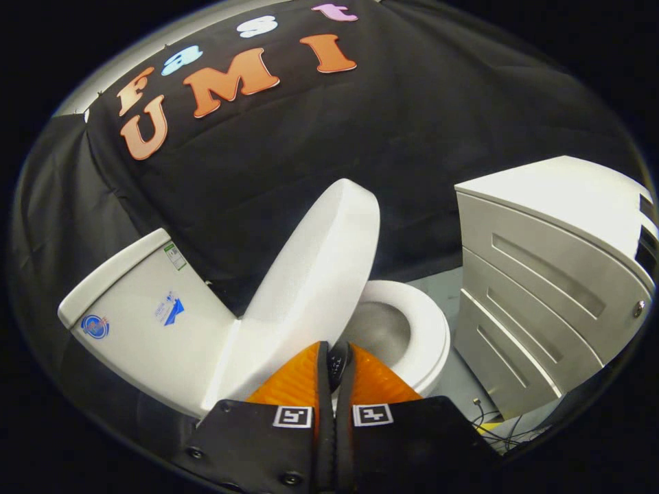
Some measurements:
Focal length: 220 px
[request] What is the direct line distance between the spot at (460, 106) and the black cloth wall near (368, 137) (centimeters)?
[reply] Just about 57.2cm.
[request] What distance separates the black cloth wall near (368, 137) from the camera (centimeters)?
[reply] Somewhere near 85.9cm.
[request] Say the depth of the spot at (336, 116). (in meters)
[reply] Roughly 0.816m from the viewpoint.
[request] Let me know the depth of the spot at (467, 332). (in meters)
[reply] Estimated at 0.463m.
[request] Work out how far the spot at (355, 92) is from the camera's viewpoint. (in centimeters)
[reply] I'd say 75.1cm.
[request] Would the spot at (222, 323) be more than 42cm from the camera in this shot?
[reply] Yep.
